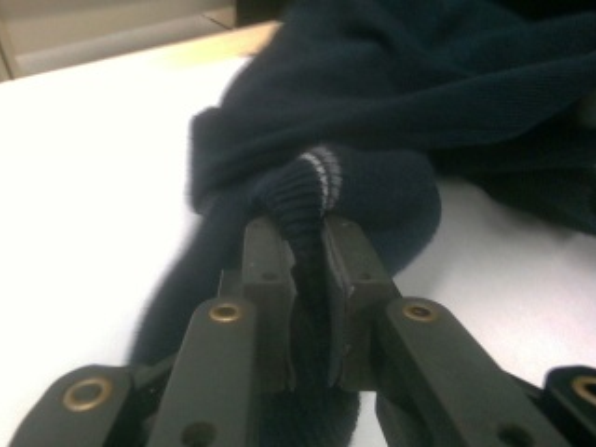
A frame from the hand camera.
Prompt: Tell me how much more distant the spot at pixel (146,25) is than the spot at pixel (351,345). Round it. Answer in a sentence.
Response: Depth difference is 138 cm.

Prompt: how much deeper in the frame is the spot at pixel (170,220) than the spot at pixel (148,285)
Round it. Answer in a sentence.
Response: The spot at pixel (170,220) is 3 cm farther back.

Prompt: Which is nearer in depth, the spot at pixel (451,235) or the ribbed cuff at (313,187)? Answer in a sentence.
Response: The ribbed cuff at (313,187) is nearer.

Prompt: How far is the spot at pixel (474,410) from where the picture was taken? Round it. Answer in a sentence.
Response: That's 5 cm.

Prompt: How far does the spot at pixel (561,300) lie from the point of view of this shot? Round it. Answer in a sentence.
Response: It's about 24 cm away.

